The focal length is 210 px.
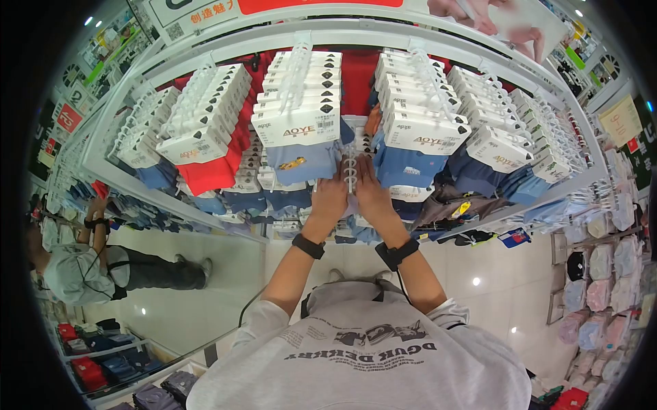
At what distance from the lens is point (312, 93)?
26.1 cm

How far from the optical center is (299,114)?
249 millimetres

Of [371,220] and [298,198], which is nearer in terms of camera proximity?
[371,220]

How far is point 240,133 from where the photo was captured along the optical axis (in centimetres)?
35.2

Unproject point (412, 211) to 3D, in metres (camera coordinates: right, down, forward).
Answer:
(0.198, -0.006, 0.605)

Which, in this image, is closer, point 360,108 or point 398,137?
point 398,137

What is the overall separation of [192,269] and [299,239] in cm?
135.3

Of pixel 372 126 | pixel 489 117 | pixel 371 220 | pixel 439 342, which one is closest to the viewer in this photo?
pixel 439 342

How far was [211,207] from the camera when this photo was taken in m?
0.586

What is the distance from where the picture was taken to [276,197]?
581 millimetres

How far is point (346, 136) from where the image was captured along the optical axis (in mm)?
428

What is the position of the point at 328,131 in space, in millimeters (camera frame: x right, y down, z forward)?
(-25, -120, 292)

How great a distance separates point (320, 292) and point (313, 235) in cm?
23.8

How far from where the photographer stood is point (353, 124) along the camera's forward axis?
0.504 metres

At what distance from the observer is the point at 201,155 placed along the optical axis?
0.281 m

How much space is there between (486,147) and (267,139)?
1.109ft

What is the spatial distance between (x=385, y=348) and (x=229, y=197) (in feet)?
1.841

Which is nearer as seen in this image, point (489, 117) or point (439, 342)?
point (439, 342)

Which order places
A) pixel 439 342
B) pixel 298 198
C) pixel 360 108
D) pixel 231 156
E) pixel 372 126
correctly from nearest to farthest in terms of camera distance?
1. pixel 439 342
2. pixel 231 156
3. pixel 372 126
4. pixel 360 108
5. pixel 298 198

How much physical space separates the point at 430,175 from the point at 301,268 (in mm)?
300

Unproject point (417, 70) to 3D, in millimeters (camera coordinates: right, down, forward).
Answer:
(125, -249, 289)

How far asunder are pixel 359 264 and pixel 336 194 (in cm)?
106.2

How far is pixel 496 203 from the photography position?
0.609 m
